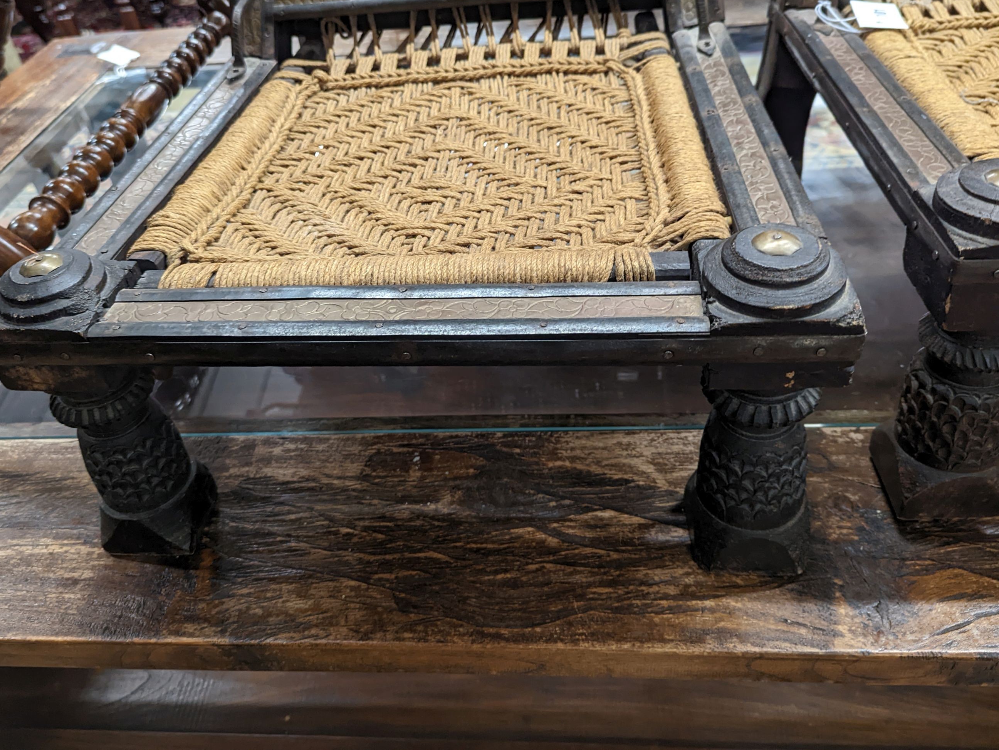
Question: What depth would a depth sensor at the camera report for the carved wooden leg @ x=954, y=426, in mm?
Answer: 619

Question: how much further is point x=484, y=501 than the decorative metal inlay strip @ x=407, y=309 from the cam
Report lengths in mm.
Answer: 149

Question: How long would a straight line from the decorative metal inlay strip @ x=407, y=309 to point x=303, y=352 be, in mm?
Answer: 63

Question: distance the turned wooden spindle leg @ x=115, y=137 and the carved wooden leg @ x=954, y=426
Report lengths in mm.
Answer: 705

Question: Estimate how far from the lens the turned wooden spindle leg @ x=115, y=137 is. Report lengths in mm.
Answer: 885

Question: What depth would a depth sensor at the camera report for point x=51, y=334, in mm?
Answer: 563

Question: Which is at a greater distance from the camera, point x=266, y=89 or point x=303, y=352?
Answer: point x=266, y=89

